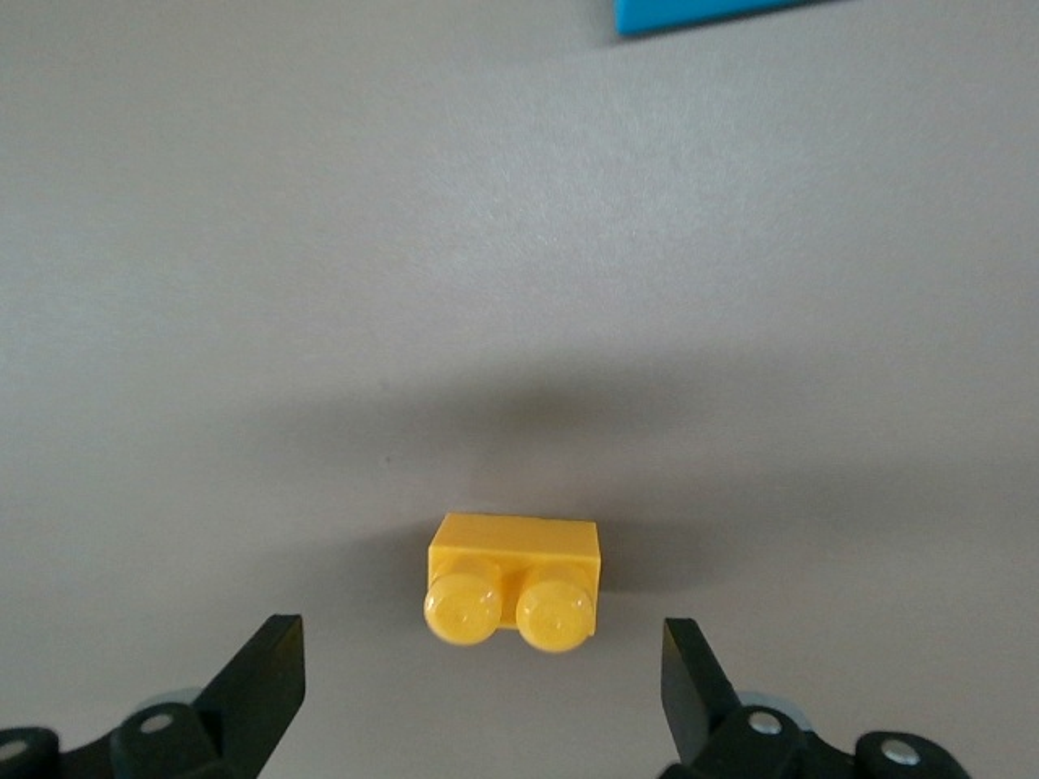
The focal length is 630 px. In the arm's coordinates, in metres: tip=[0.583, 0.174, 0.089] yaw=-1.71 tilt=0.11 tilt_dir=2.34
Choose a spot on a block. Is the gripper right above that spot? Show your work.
Block: pixel (515, 576)
Going straight down, the gripper lands at: (515, 505)
Error right in the image ≈ 0.002 m
Error up in the image ≈ -0.017 m
Image right, in the arm's axes = (cos(yaw), sin(yaw)) = (cos(-1.71), sin(-1.71)) = (-0.139, -0.990)
Image up, in the arm's axes = (-sin(yaw), cos(yaw)) = (0.990, -0.139)
Move = error right × image right + error up × image up = 0.002 × (-0.139, -0.990) + (-0.017) × (0.990, -0.139) = (-0.017, 0.000) m
Goal = tip + move = (0.583, 0.174) + (-0.017, 0.000) = (0.566, 0.174) m
Length of the move = √((-0.017)² + 0.000²) = 0.017 m
Lined up (within 0.02 m)? 0.017 < 0.02, so yes
